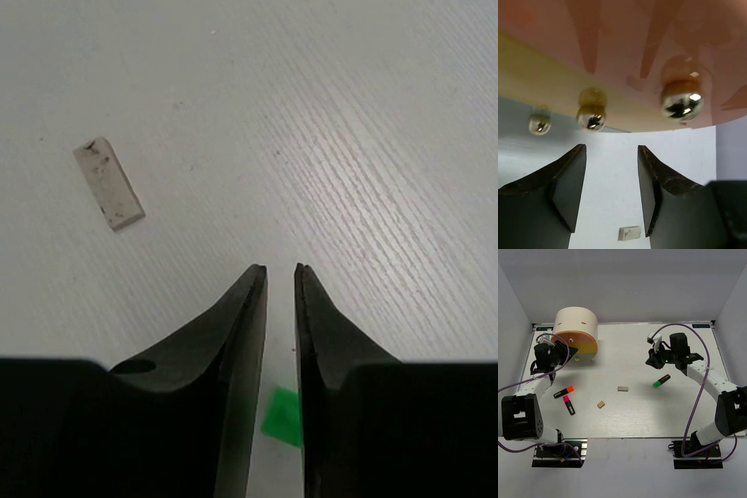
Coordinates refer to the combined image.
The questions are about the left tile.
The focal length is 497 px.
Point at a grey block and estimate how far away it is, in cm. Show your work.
Location: (109, 181)
Opposite edges: (92, 191), (125, 175)
Size in pixels = √((125 − 92)² + (191 − 175)²) = 37 px
Actual size ≈ 2.3 cm
Depth = focal length × actual size ÷ size in pixels = 497 × 2.3 ÷ 37 = 30.9 cm
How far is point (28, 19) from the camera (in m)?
0.323
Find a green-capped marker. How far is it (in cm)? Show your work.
Location: (282, 415)
Opposite edges: (279, 440), (295, 393)
Size in pixels = √((295 − 279)² + (440 − 393)²) = 50 px
Actual size ≈ 2.7 cm
Depth = focal length × actual size ÷ size in pixels = 497 × 2.7 ÷ 50 = 26.8 cm
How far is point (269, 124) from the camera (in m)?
0.308
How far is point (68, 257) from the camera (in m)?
0.300
